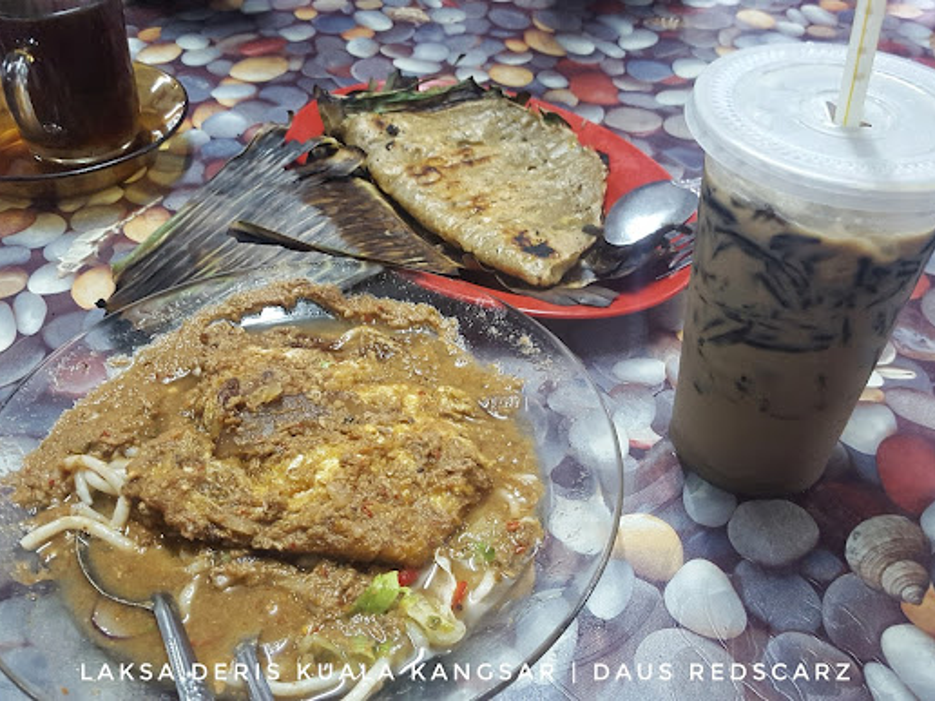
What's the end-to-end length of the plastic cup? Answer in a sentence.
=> The longest visible dimension of the plastic cup is 15.2 cm.
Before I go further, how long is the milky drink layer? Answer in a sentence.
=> The estimated length of the milky drink layer is 10.2 cm.
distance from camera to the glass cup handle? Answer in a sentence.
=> Along the camera's viewing axis, the glass cup handle is 58.9 cm out.
